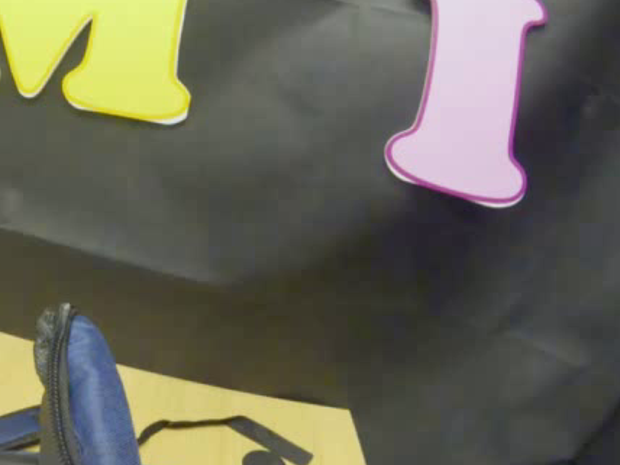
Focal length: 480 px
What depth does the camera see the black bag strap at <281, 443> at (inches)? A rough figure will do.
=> 22 in
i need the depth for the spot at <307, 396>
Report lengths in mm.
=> 651 mm
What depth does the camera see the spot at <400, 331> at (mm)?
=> 610 mm
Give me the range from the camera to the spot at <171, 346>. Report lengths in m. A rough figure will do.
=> 0.59 m
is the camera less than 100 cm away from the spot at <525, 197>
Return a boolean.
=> true
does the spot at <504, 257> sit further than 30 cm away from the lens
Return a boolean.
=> true
